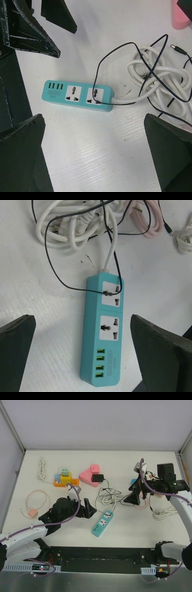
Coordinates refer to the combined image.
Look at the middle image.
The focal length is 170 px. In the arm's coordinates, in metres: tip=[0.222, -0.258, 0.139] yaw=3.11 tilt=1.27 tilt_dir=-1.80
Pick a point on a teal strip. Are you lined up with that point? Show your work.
Teal strip: pixel (103, 336)
Spot straight below the gripper: (43, 333)
Offset right in the image ~ 0.074 m
Offset up in the image ~ -0.003 m
Image right, in the arm's axes = (cos(yaw), sin(yaw)) = (cos(3.11), sin(3.11)) = (-1.000, 0.032)
Image up, in the arm's axes = (-sin(yaw), cos(yaw)) = (-0.032, -1.000)
Move = offset right * image right + offset up * image up = 0.074 * (-1.000, 0.032) + (-0.003) * (-0.032, -1.000) = (-0.074, 0.005) m
Goal = tip + move = (0.222, -0.258) + (-0.074, 0.005) = (0.148, -0.253) m
Length of the move = sqrt((-0.074)**2 + 0.005**2) = 0.074 m
Lined up (within 0.02 m)? 0.074 >= 0.02, so no
